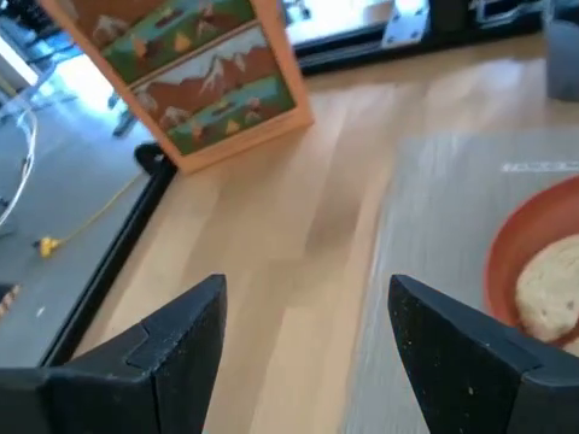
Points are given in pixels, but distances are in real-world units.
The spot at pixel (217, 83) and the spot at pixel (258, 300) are 9.9in apart.
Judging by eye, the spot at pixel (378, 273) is 13.4in from the camera.
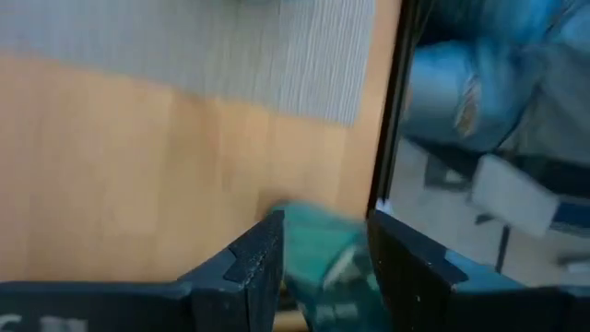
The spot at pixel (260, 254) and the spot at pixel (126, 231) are 9.9in apart.
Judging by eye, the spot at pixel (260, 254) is 2.8in from the camera.
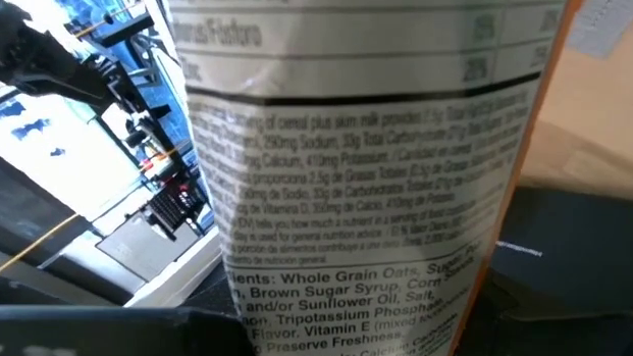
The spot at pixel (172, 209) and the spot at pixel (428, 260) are 104.5in apart.
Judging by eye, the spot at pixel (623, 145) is 11.0in from the camera.
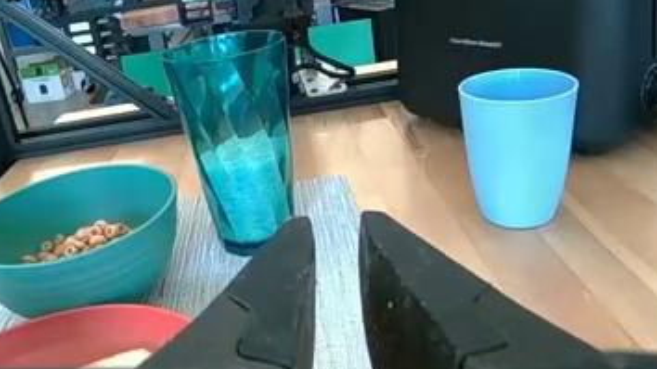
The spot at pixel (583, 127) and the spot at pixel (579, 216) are 4.0in apart.
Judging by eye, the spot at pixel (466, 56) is 23.3in from the camera.
